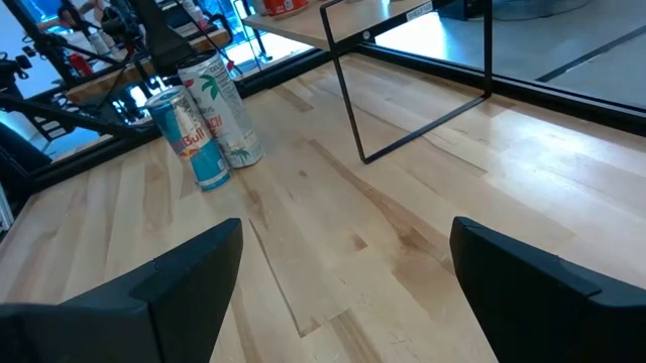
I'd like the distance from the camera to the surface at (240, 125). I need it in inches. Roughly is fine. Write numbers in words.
eighteen inches
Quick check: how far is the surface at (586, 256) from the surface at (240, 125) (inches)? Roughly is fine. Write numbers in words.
sixteen inches
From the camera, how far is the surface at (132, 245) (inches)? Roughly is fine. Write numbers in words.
sixteen inches
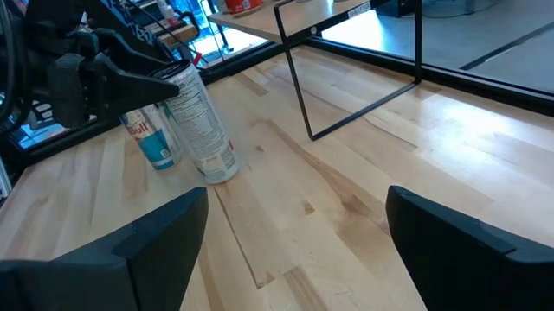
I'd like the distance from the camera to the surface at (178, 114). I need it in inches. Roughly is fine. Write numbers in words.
twelve inches
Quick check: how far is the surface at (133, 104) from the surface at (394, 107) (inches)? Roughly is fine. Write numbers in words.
thirteen inches
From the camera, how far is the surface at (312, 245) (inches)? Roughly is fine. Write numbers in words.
eleven inches
